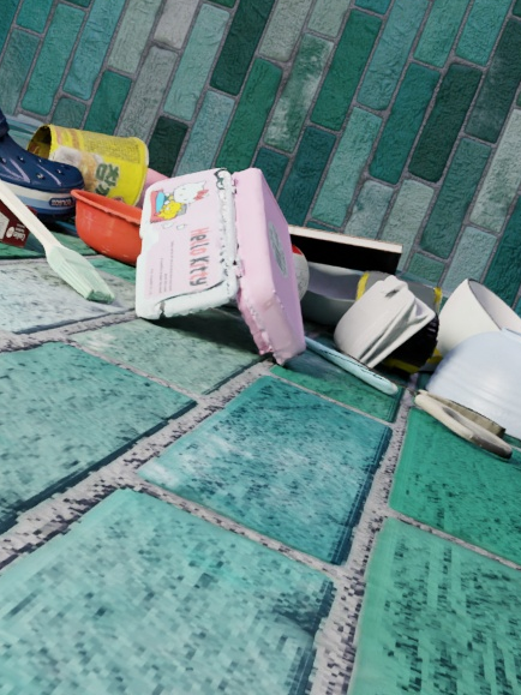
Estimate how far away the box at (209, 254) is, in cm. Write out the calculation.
Edges: (259, 169), (260, 353)
Actual size: about 14.3 cm
Apparent size = sqrt((260 - 259)^2 + (353 - 169)^2) = 184 px
Focal length: about 1100 px
Depth = focal length * actual size / apparent size = 1100 * 14.3 / 184 = 85.5 cm
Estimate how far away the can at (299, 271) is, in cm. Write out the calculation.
Edges: (216, 307), (294, 244)
Actual size: about 9.2 cm
Apparent size = sqrt((294 - 216)^2 + (307 - 244)^2) = 100 px
Depth = focal length * actual size / apparent size = 1100 * 9.2 / 100 = 101.2 cm
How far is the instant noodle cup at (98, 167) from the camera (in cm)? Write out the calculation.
Edges: (29, 140), (146, 177)
Actual size: about 13.1 cm
Apparent size = sqrt((146 - 29)^2 + (177 - 140)^2) = 123 px
Depth = focal length * actual size / apparent size = 1100 * 13.1 / 123 = 117.2 cm
